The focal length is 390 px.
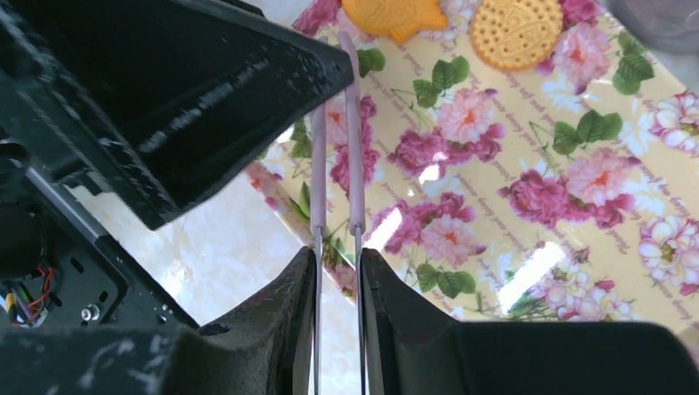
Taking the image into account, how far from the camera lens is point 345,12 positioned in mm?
230

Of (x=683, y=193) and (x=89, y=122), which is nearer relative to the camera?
(x=89, y=122)

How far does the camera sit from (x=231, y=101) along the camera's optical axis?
0.388 feet

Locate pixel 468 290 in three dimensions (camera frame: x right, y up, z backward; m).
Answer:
(0.074, -0.058, -0.238)

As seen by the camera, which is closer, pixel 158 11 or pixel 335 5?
pixel 158 11

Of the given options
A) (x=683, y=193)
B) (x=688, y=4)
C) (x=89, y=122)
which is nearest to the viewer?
(x=89, y=122)

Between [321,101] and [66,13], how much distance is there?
0.246 ft

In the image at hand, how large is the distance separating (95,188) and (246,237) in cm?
16.6

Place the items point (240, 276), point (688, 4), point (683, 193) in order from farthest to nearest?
point (240, 276) > point (683, 193) > point (688, 4)

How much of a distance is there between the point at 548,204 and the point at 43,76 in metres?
0.230

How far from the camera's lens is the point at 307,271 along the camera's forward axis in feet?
0.388

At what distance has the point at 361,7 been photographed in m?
0.225

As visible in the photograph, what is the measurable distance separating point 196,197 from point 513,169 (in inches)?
7.11

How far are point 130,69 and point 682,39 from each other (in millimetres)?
235

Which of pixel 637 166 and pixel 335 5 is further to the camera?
pixel 335 5

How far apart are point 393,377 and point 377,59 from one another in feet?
0.696

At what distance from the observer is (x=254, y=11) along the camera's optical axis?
19.5 centimetres

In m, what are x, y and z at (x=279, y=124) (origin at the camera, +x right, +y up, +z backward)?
(-0.024, 0.025, -0.131)

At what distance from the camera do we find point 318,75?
13.3 cm

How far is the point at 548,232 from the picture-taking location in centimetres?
22.2

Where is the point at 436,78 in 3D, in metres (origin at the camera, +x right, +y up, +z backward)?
(0.053, 0.072, -0.233)

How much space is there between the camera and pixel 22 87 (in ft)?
0.267

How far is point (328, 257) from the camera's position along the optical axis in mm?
254
